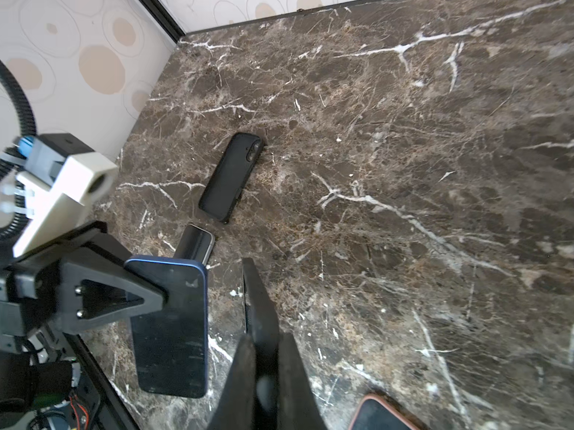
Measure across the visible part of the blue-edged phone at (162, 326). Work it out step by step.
Actual span ≈ 7.1 cm
Endpoints: (131, 327), (207, 326)
Span in pixels = √((207 - 131)² + (327 - 326)²) = 76 px
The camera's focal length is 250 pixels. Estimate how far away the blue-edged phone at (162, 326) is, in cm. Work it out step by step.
Distance = focal length × actual span / span in pixels = 250 × 7.1 / 76 = 23.4 cm
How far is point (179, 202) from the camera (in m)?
0.47
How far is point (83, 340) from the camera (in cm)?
47.3
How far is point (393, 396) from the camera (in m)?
0.23
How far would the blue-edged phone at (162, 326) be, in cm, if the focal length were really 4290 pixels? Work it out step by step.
Distance = focal length × actual span / span in pixels = 4290 × 7.1 / 76 = 400.8 cm
